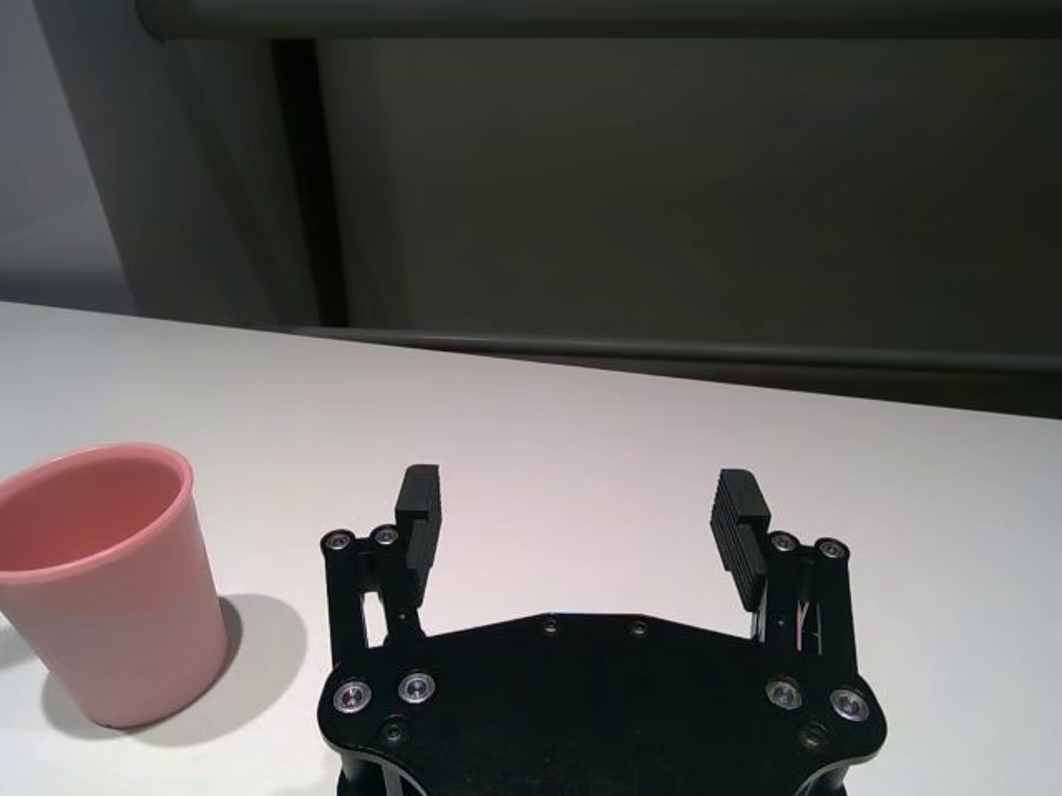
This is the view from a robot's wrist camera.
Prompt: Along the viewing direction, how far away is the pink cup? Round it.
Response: Approximately 19cm

